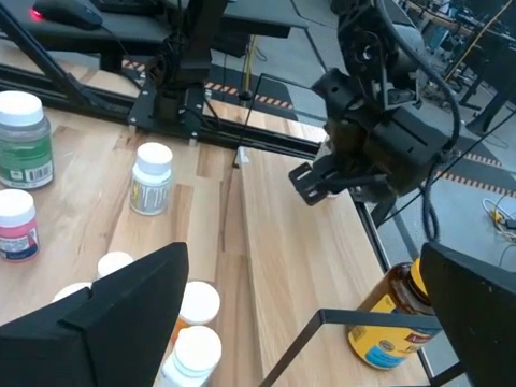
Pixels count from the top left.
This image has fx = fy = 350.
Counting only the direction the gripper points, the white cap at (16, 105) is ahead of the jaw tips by 31.3cm.
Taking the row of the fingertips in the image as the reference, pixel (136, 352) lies below it.
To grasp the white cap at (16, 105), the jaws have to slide left.
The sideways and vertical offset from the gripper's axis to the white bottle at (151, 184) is 17.5cm to the left and 9.1cm down.
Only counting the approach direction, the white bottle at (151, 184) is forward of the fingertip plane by 33.8cm.
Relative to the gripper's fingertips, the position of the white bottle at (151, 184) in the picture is higher.
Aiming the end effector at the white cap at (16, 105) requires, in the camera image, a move up.
